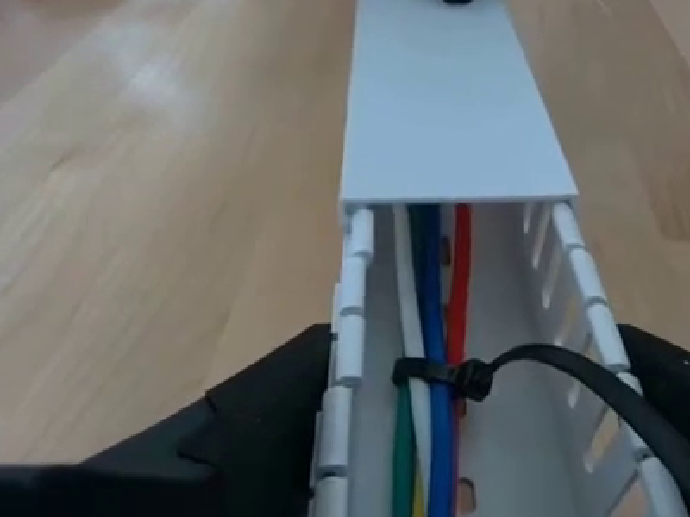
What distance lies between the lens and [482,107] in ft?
0.45

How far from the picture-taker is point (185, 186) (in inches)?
8.14

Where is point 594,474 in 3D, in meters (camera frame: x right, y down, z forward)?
(0.049, 0.042, 0.103)

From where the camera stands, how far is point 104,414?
5.71 inches

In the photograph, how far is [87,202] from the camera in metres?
0.20

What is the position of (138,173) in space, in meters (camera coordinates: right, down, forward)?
(-0.073, -0.031, 0.215)

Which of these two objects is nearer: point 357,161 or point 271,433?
point 271,433

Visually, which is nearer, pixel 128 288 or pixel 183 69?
pixel 128 288

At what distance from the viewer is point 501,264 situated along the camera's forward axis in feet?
0.53

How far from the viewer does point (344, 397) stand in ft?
0.28

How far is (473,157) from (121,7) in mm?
276

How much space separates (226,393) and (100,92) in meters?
0.22

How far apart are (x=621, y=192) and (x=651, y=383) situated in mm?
121

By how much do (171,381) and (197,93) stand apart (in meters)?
0.15

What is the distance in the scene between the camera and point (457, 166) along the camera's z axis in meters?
0.12

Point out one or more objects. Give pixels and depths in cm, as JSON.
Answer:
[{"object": "white lid", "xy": [452, 102], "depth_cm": 13.9}]

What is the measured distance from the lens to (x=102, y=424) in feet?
0.47

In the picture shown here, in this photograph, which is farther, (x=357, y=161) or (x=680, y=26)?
(x=680, y=26)
